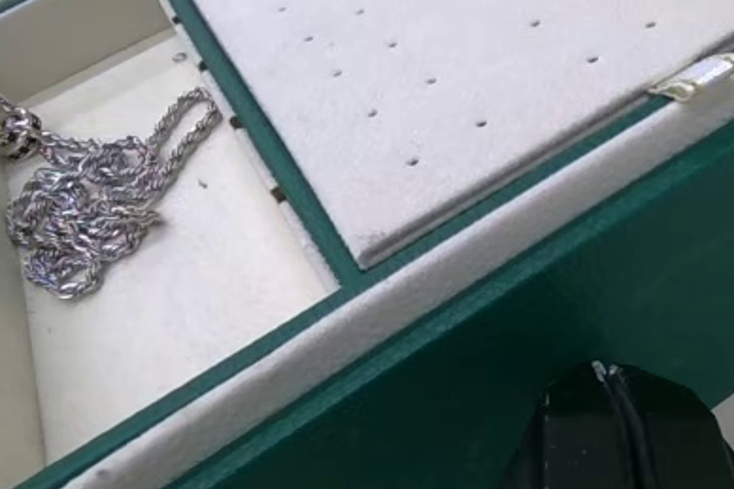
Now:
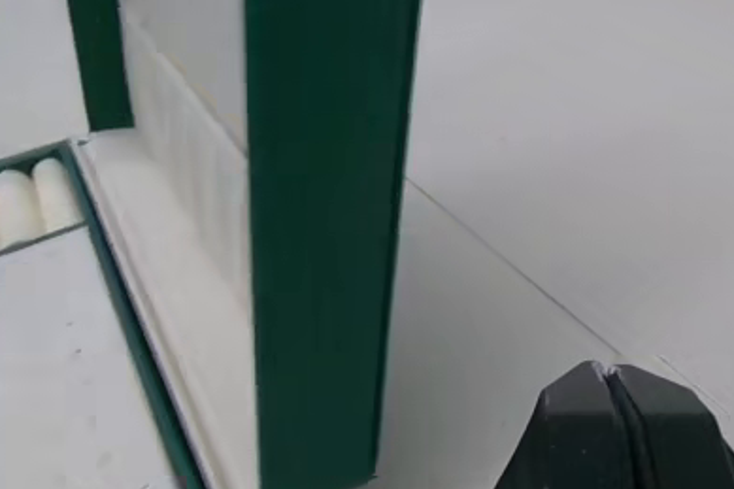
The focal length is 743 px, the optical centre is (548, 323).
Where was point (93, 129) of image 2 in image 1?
out of view
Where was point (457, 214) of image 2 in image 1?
out of view
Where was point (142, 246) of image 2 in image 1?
out of view
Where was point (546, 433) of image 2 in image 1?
on the gripper
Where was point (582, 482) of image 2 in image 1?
on the gripper
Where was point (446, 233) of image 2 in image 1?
out of view
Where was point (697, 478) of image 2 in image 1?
on the gripper
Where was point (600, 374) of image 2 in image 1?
on the gripper
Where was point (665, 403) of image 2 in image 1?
on the gripper
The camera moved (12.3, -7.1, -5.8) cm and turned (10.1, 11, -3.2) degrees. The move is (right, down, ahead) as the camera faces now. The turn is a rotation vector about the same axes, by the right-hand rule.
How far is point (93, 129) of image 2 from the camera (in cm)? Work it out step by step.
In image 1: out of view, so can't triangulate
Depth ≈ 30.7 cm
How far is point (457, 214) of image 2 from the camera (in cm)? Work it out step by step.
In image 1: out of view, so can't triangulate
Depth ≈ 33.5 cm
